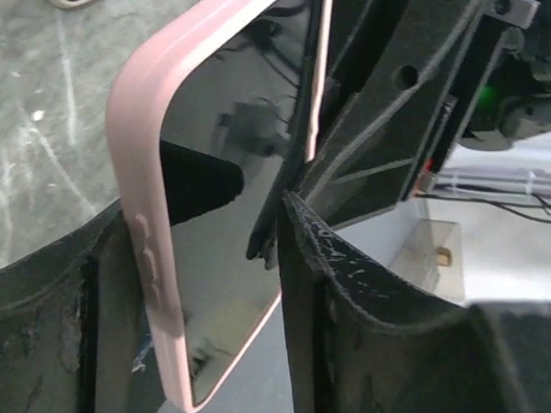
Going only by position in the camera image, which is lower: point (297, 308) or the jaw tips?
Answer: Point (297, 308).
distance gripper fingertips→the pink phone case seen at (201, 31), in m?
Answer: About 0.065 m.
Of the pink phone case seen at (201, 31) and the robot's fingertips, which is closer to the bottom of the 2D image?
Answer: The robot's fingertips.
